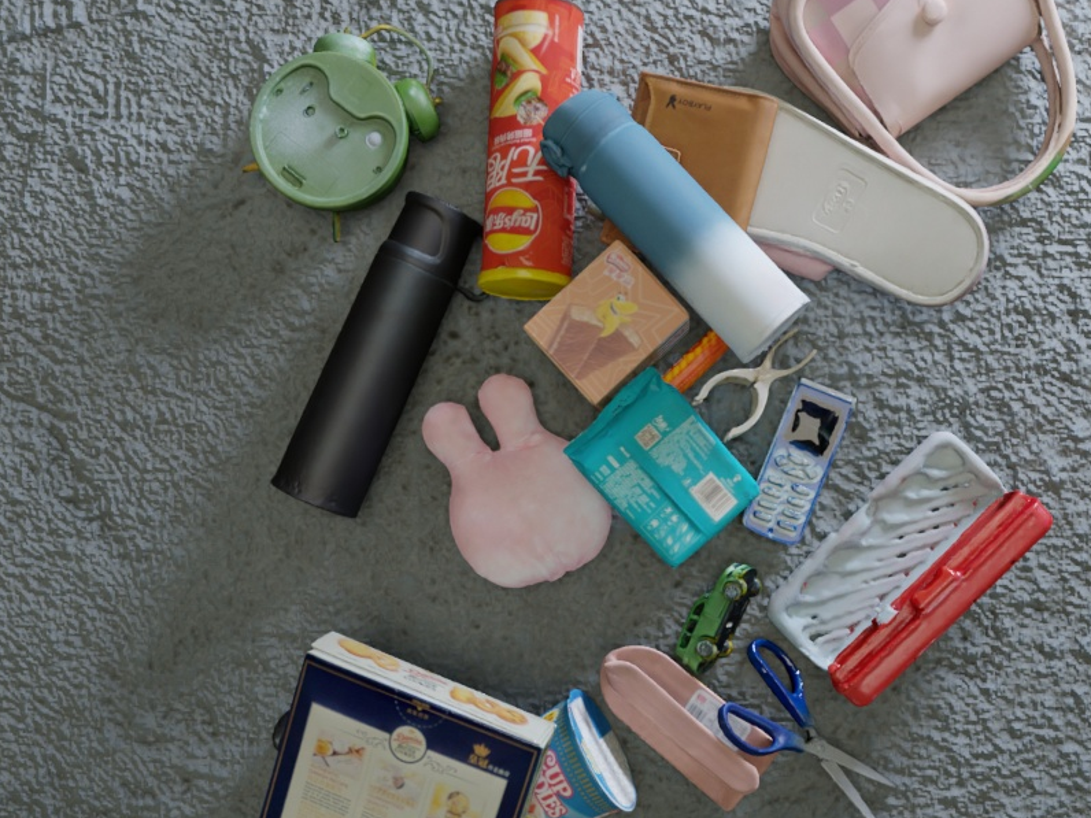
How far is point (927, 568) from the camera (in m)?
0.880
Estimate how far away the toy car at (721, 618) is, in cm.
95.3
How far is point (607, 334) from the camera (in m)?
0.893
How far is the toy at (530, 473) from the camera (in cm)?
94.9
